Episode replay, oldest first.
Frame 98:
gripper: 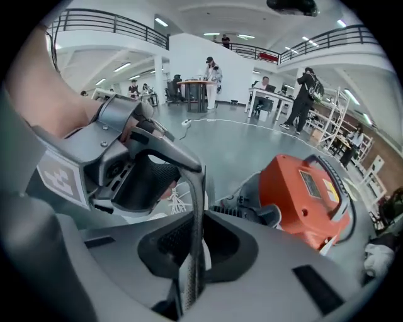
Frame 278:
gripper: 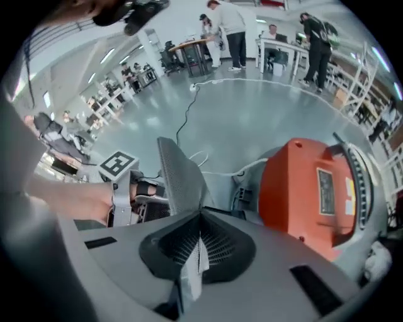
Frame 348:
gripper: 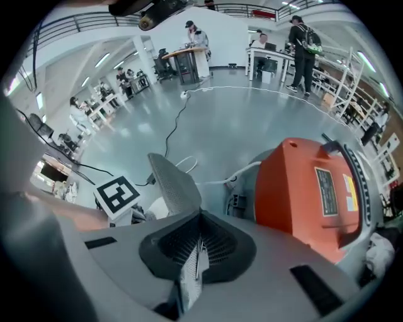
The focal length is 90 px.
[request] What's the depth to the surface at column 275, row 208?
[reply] About 8.1cm.
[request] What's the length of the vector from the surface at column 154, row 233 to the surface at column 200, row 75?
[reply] About 303.1cm.
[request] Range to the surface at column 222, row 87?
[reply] About 139.9cm.
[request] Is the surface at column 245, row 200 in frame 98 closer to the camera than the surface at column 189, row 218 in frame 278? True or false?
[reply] False.
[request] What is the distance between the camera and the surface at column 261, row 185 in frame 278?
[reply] About 13.9cm.
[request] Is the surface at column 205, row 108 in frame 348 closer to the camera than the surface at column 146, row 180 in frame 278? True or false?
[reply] False.
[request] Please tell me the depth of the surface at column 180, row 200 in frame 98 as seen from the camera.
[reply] About 47.6cm.
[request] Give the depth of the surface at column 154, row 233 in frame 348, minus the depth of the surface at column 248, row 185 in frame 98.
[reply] -17.3cm.
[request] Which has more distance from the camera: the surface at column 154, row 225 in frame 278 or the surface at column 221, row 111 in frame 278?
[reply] The surface at column 221, row 111 in frame 278.
